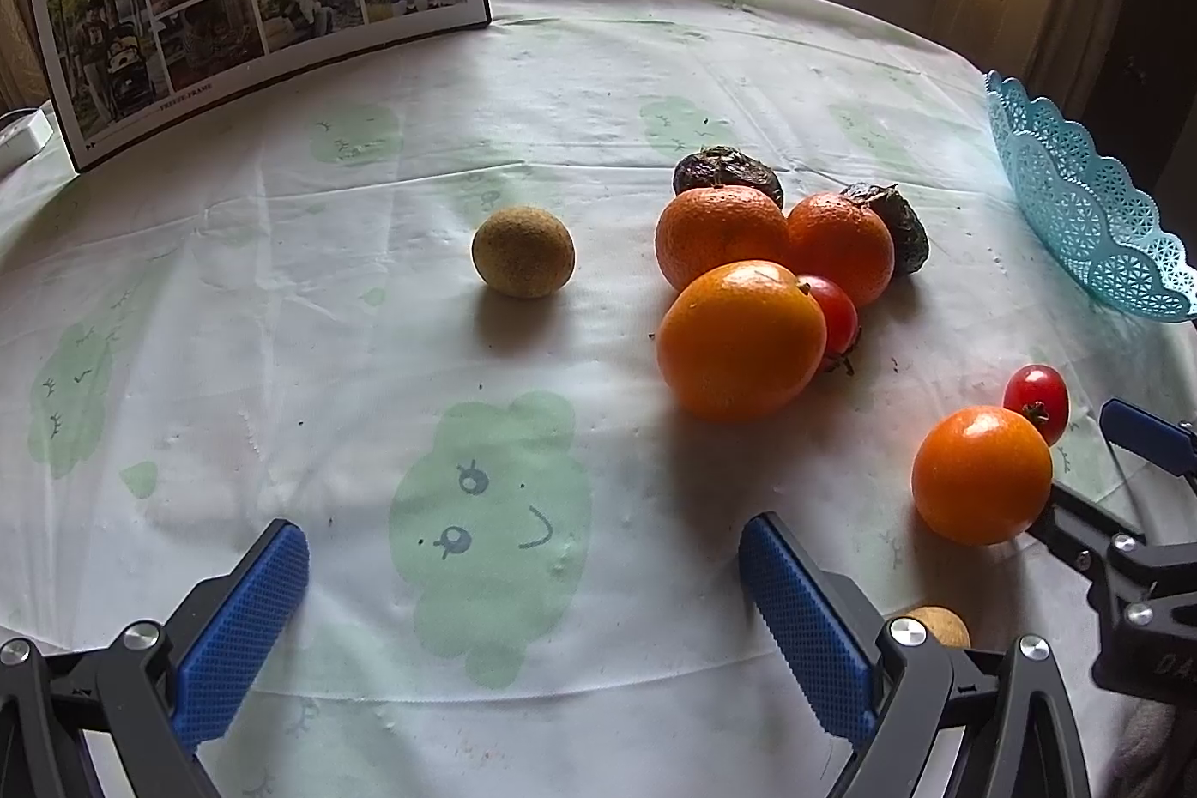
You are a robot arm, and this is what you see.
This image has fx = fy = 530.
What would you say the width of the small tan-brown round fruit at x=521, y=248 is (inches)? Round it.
1 inch.
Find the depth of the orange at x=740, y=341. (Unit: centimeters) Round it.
11 centimeters.
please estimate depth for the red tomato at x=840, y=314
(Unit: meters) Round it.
0.12 meters.
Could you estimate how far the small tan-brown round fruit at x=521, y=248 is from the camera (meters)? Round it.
0.14 meters.
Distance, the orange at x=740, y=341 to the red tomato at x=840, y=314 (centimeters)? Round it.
4 centimeters.
